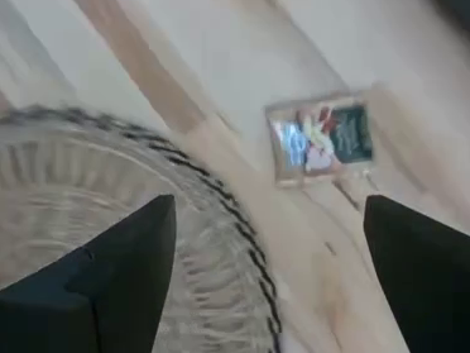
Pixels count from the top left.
- Say whether the arm needs to shift left or right to align with the single tea sachet @ x=321, y=136. Use a full sentence.
- Aligning the TCP with the single tea sachet @ x=321, y=136 requires a shift to the right.
- please estimate depth for the single tea sachet @ x=321, y=136
(in cm) Use a full sentence.
- Along the camera's viewing axis, the single tea sachet @ x=321, y=136 is 31.9 cm out.
